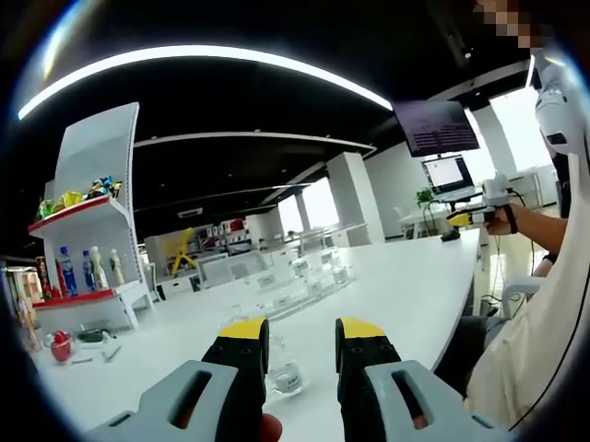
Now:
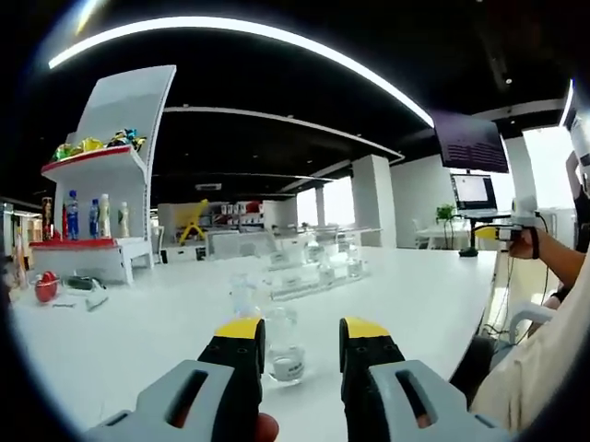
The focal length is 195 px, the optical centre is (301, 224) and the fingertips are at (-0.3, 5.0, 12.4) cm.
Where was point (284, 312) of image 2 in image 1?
[274, 339]
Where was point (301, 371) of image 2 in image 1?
[299, 383]
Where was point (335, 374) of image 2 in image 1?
[330, 381]
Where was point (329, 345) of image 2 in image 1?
[323, 353]
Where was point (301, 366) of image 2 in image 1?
[298, 379]
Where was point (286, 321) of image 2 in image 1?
[277, 347]
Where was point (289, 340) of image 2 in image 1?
[284, 358]
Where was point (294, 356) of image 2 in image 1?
[291, 371]
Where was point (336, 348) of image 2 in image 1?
[333, 350]
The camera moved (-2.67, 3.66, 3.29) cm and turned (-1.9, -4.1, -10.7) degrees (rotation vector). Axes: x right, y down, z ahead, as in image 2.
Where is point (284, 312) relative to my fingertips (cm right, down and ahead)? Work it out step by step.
Match in image 1: (274, 339)
Lens distortion: too large to triangulate
Estimated depth: about 18.2 cm
Right of the camera: about -1.7 cm
Down from the camera: about 8.9 cm
From the fingertips = (right, down, depth) - fingertips = (-1.7, 8.9, 18.2) - (-0.3, 5.0, 12.4) = (-1.4, 3.9, 5.8) cm
Between the fingers? no
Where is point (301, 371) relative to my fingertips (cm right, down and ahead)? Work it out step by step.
Match in image 1: (299, 383)
Lens distortion: too large to triangulate
Estimated depth: about 17.0 cm
Right of the camera: about 0.1 cm
Down from the camera: about 16.2 cm
From the fingertips = (right, down, depth) - fingertips = (0.1, 16.2, 17.0) - (-0.3, 5.0, 12.4) = (0.4, 11.2, 4.6) cm
Between the fingers? no
